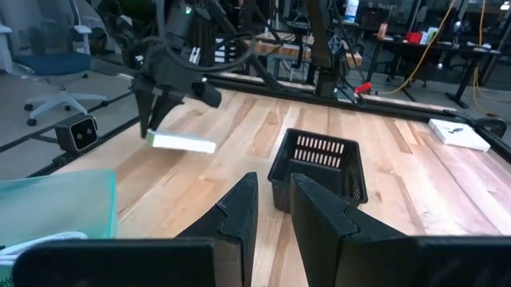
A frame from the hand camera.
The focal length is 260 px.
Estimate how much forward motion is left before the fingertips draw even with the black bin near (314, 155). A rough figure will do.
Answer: 0.29 m along the approach axis.
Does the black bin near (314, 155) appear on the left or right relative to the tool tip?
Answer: Confirmed: right.
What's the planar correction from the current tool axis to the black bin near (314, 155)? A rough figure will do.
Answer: You'd move 0.09 m right and 0.12 m down.
